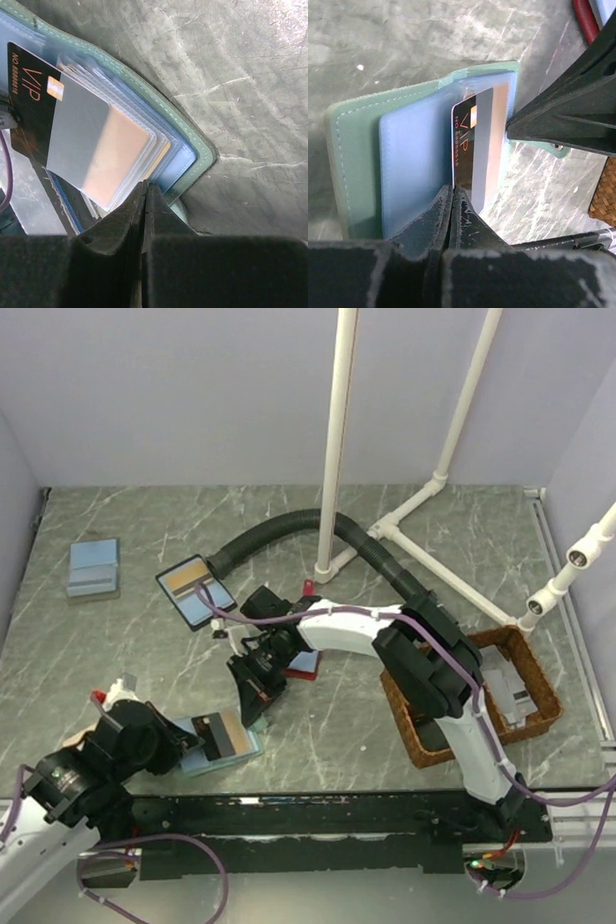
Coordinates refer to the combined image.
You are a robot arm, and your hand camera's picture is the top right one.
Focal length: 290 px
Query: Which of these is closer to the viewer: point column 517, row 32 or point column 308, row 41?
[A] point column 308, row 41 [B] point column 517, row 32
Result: A
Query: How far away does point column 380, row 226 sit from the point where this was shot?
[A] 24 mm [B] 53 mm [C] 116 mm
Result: C
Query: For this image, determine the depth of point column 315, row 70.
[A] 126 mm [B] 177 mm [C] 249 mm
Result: A
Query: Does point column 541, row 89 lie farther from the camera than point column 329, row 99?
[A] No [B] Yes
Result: B
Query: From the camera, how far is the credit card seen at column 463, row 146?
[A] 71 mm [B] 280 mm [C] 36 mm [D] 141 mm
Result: D
